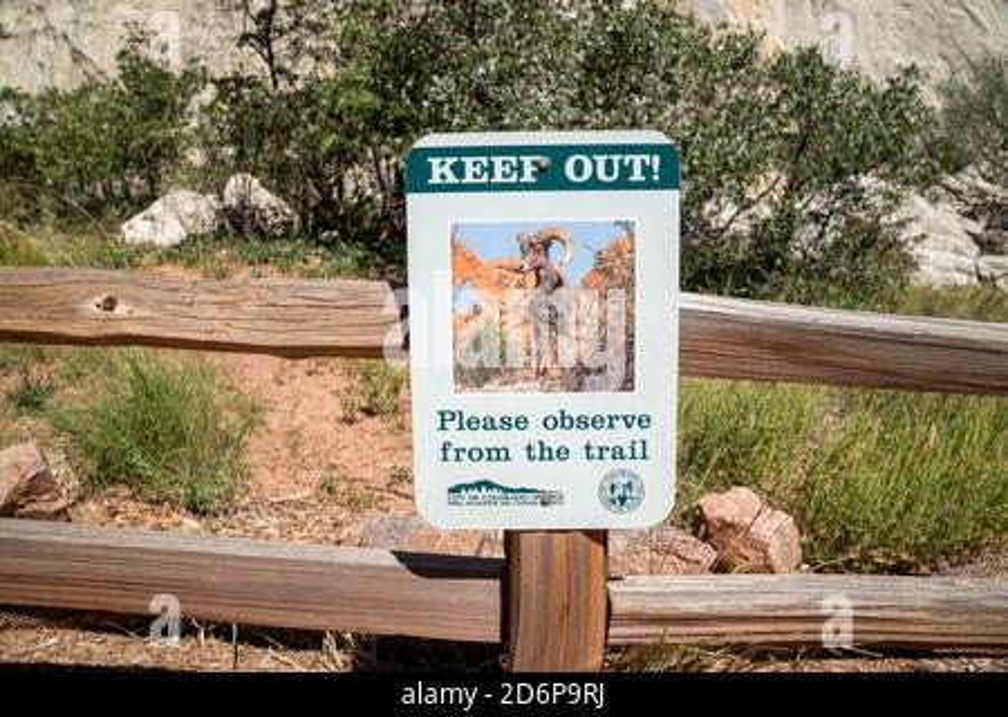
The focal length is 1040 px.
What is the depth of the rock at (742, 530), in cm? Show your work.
Edges: (697, 530), (799, 530)
Actual size ≈ 32.5 cm
Apparent size = 799 − 697 = 102 px
Depth = focal length × actual size ÷ apparent size = 1040 × 32.5 ÷ 102 = 331.4 cm
